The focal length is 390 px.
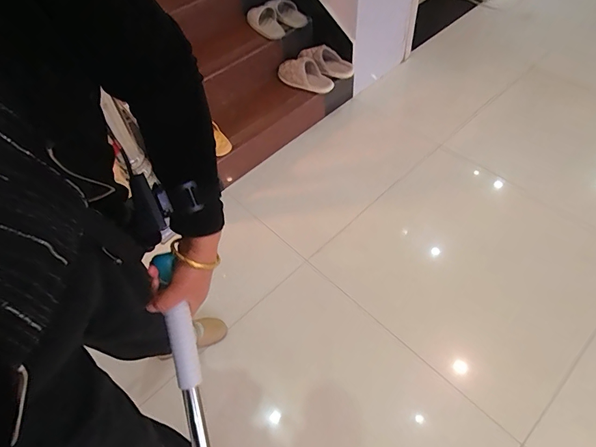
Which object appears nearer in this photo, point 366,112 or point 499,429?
point 499,429

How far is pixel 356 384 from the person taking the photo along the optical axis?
1180 millimetres

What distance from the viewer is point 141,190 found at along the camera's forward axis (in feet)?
1.51

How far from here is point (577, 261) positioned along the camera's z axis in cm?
137.5

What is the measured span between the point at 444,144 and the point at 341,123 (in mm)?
493

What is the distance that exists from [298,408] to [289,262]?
50.0cm

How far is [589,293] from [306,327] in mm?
947

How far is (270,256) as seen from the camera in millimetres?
1452

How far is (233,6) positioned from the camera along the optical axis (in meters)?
1.92

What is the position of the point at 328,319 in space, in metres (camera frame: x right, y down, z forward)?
(0.102, 0.323, 1.313)

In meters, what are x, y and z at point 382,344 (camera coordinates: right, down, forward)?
(0.271, 0.386, 1.248)

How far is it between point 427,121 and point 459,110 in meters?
0.23

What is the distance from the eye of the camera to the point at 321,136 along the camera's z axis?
186.7 centimetres

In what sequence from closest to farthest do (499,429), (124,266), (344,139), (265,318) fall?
(124,266), (499,429), (265,318), (344,139)

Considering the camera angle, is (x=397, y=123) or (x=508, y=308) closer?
(x=508, y=308)

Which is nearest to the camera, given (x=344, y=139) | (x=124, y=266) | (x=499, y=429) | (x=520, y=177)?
(x=124, y=266)

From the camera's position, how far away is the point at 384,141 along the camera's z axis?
188.1cm

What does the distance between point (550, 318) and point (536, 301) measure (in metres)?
0.07

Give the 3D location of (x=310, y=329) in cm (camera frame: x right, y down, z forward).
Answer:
(4.0, 35.2, 129.2)

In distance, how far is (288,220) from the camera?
1581mm

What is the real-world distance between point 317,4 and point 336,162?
698 millimetres

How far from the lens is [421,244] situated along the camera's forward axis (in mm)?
1599

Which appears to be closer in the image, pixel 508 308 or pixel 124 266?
pixel 124 266
